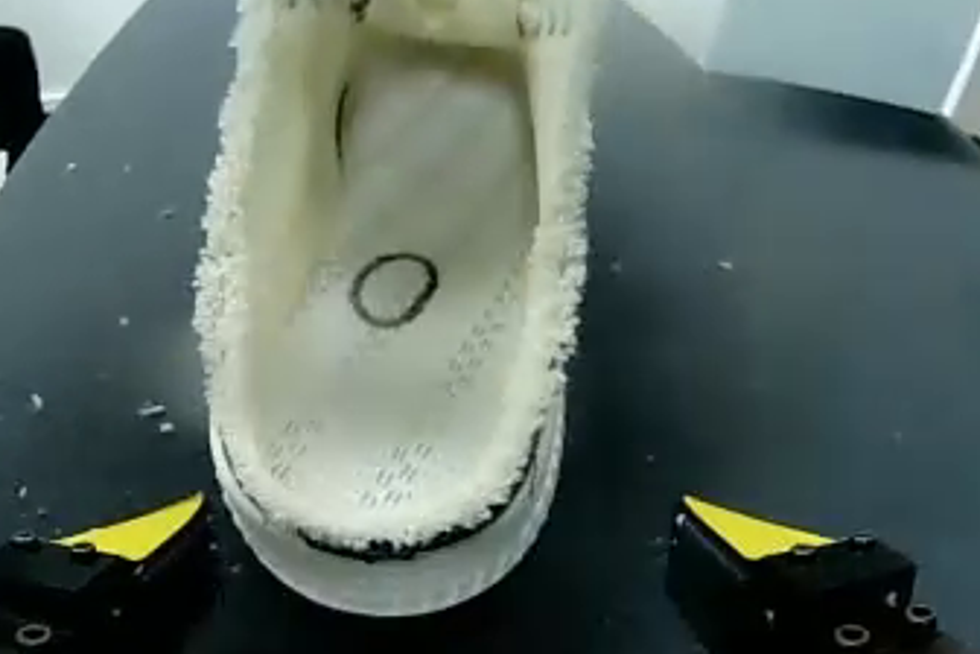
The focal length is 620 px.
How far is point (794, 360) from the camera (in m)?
0.183
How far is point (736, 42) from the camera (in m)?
0.342
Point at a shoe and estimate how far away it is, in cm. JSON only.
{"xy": [398, 194], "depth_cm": 20.7}
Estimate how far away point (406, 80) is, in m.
0.240
